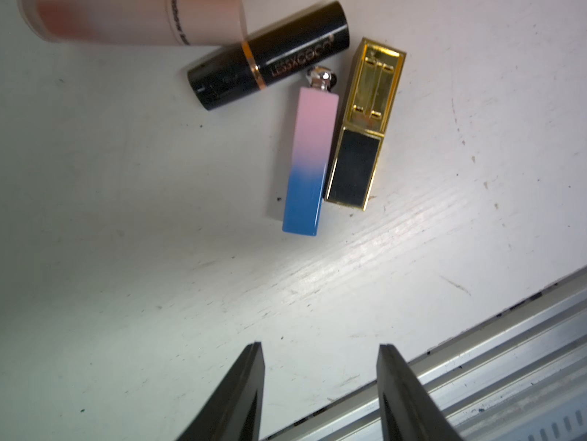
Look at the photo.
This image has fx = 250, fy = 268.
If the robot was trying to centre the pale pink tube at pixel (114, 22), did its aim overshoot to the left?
no

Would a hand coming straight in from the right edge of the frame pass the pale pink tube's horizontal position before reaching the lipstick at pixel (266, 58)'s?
no

